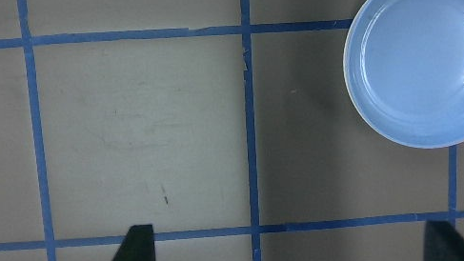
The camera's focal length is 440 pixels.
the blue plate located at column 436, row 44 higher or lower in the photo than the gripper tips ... higher
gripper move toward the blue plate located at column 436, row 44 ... right: 19.7 cm / up: 5.2 cm / forward: 35.8 cm
